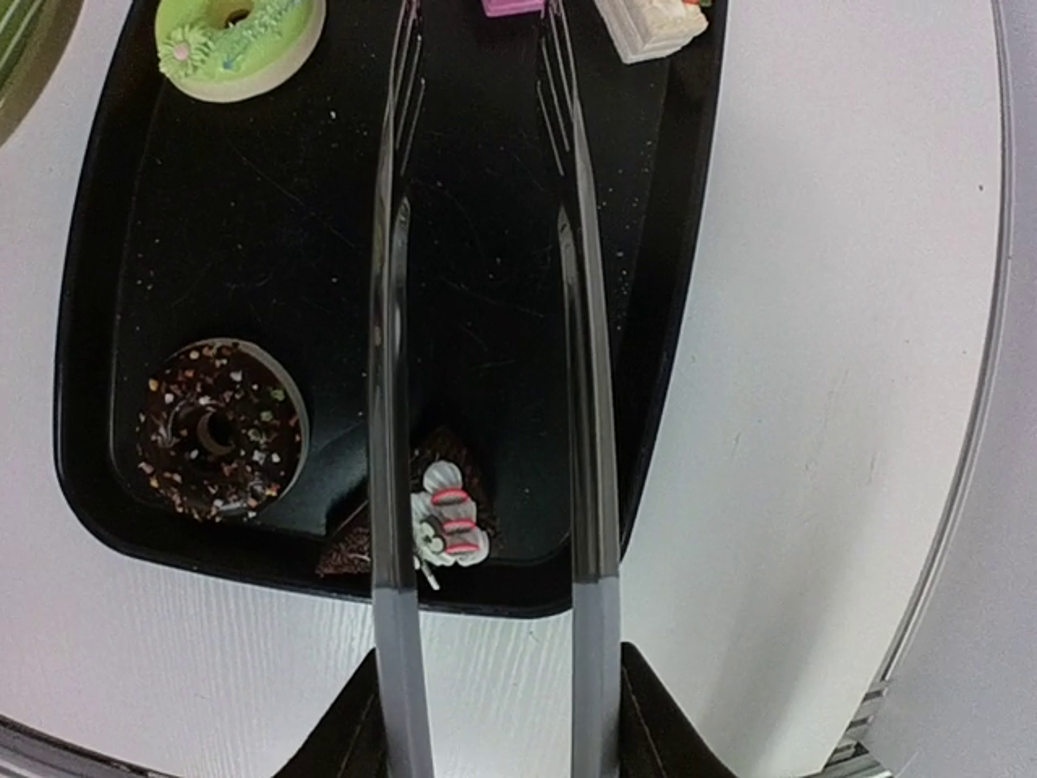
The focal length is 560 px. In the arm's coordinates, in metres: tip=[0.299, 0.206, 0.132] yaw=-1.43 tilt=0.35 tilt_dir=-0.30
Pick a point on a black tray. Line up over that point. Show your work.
Black tray: pixel (221, 222)
Going straight down, the gripper lands at: (459, 500)
Error right in the picture ≈ -0.090 m
Error up in the picture ≈ 0.105 m
Picture right, in the arm's axes = (cos(yaw), sin(yaw)) = (cos(-1.43), sin(-1.43)) = (0.140, -0.990)
Picture up, in the arm's axes = (-sin(yaw), cos(yaw)) = (0.990, 0.140)
Move = error right · picture right + error up · picture up = -0.090 · (0.140, -0.990) + 0.105 · (0.990, 0.140) = (0.091, 0.104) m
Target = tip + move = (0.299, 0.206) + (0.091, 0.104) = (0.390, 0.310) m
Length of the move = √(0.091² + 0.104²) = 0.138 m
Lined up to begin with (within 0.02 m)? 0.138 ≥ 0.02, so no
